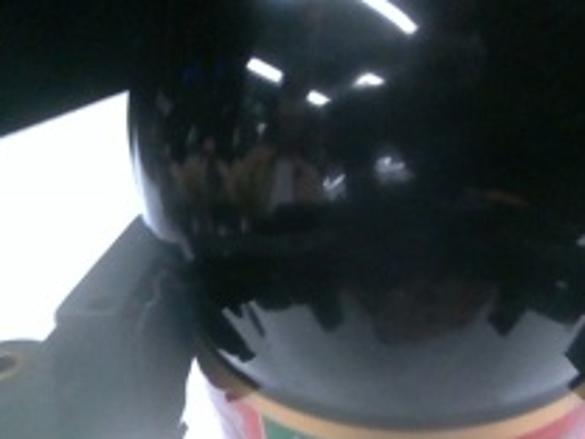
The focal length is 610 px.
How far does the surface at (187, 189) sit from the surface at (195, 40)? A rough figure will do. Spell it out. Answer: fifteen millimetres
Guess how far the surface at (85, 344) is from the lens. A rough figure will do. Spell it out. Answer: seventy-five millimetres
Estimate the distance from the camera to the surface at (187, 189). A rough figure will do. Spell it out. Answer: sixty-five millimetres
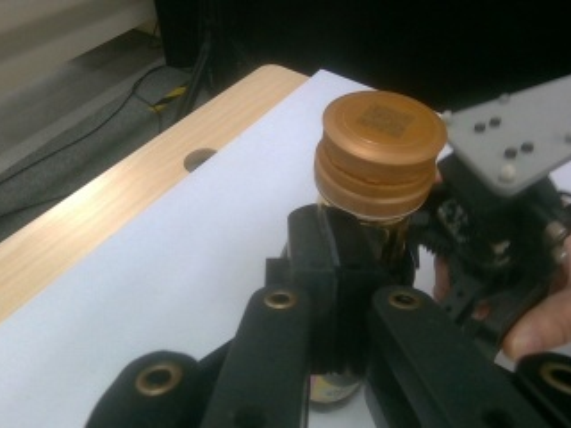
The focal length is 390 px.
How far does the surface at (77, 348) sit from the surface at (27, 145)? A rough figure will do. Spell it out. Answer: one thousand four hundred seventy-five millimetres
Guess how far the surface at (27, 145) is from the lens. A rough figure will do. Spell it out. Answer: one thousand four hundred seventy-seven millimetres
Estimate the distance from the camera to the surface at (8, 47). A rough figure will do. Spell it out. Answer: one thousand two hundred thirty-three millimetres
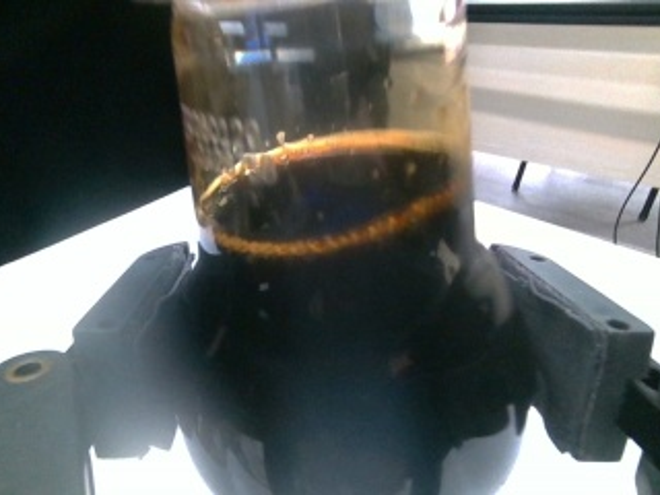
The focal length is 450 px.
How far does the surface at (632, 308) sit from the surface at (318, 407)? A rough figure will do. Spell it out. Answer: three hundred thirty-five millimetres
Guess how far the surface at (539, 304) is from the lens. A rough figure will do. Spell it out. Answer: eighty-three millimetres
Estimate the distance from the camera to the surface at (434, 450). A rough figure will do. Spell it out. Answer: seventy-one millimetres
